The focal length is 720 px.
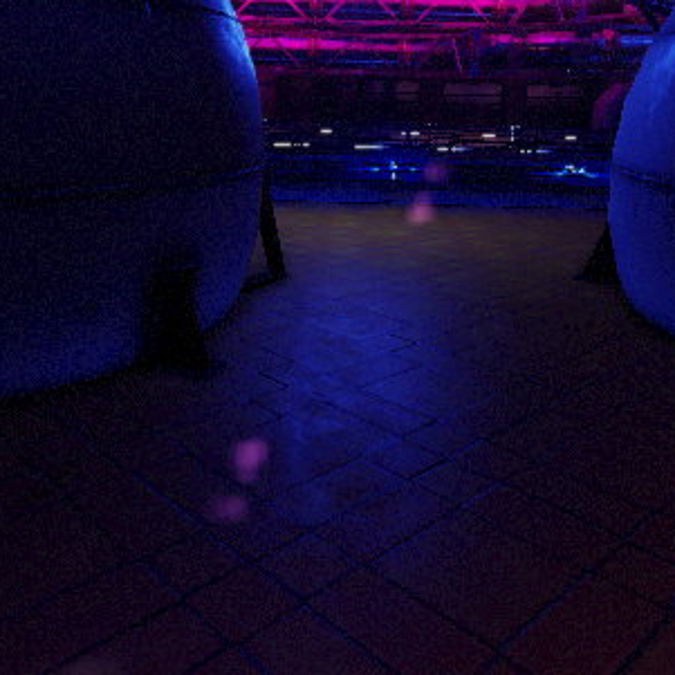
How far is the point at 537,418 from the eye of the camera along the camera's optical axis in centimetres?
587

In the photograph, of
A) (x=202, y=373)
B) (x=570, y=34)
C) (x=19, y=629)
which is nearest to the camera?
(x=19, y=629)

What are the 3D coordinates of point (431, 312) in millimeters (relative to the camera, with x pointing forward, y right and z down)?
(8619, 1140, -308)

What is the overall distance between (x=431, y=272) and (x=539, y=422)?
5.06 m

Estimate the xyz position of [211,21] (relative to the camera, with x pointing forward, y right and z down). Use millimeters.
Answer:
(6748, -1189, -3013)

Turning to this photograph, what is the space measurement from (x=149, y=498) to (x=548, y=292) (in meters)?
6.64

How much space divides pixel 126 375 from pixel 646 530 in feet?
14.6

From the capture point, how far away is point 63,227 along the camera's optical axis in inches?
218

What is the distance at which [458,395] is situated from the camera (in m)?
6.27

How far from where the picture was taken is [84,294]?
587 centimetres

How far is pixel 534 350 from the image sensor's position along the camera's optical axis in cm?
742

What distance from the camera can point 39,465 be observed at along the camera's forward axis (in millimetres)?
4994

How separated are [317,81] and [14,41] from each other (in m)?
40.4

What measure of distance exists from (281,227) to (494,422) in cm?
876

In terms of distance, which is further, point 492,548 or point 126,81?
point 126,81

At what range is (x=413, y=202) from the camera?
17008 millimetres

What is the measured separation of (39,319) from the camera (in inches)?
225

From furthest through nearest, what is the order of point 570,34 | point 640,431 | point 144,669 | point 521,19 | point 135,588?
point 521,19 > point 570,34 > point 640,431 > point 135,588 > point 144,669

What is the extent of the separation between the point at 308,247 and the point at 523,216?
6020 mm

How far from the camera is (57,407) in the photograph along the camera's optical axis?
5890mm

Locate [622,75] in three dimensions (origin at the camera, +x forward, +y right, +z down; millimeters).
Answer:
(30928, 12502, -11535)

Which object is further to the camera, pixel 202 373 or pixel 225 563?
pixel 202 373

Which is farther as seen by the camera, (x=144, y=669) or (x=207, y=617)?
(x=207, y=617)
